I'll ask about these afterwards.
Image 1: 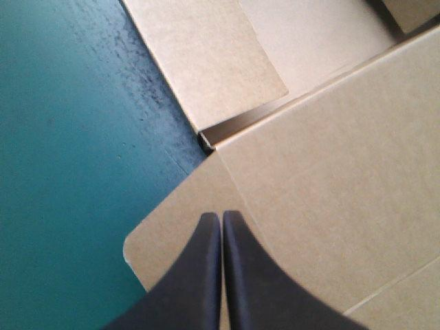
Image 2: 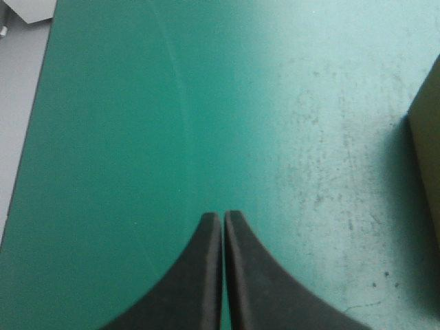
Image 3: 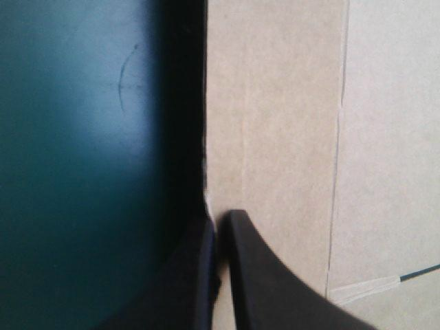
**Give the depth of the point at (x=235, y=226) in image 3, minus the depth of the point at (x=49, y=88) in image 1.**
-23.1 cm

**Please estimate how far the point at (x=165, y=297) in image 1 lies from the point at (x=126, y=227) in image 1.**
Roughly 26.8 cm

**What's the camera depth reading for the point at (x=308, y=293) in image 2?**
Roughly 7.0 cm

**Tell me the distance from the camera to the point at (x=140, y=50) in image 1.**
Roughly 34.1 cm

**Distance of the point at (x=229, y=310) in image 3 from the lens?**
Roughly 12.5 cm

